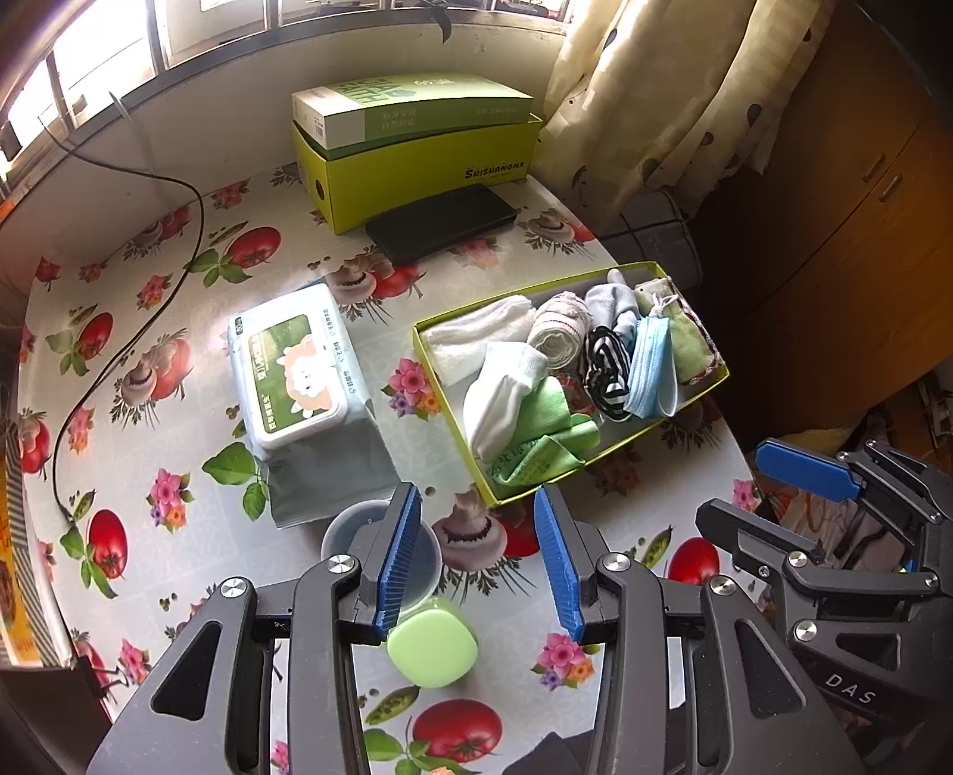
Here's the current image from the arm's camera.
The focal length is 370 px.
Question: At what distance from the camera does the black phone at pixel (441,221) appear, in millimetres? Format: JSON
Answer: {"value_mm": 368}

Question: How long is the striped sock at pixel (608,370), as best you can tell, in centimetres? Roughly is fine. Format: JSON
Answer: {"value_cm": 7}

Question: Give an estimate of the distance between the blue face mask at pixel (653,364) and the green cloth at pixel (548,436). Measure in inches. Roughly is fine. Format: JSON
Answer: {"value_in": 4}

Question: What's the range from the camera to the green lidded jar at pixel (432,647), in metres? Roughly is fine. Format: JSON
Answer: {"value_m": 0.17}

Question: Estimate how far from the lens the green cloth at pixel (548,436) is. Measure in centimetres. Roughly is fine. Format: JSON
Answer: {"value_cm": 25}

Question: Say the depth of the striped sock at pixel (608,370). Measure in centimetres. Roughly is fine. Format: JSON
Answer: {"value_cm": 28}

